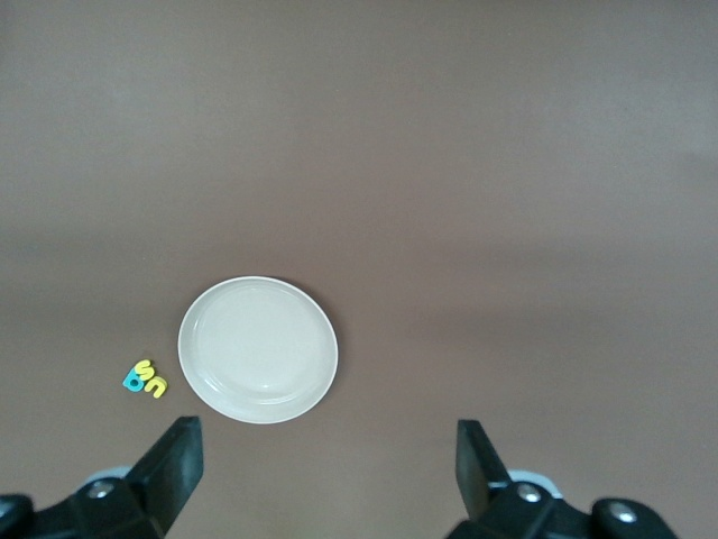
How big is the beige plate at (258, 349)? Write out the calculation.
Real size ≈ 19.8 cm
Opposite edges: (178, 350), (338, 350)
Apparent size = 338 - 178 = 160 px
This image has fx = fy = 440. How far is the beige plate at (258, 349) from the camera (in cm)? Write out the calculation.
Depth = focal length · real size / apparent size = 440 · 19.8 / 160 = 54.5 cm
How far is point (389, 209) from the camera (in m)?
0.517
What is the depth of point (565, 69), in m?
0.479
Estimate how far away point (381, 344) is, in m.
0.559
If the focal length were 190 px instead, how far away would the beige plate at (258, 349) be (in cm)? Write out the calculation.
Depth = focal length · real size / apparent size = 190 · 19.8 / 160 = 23.5 cm
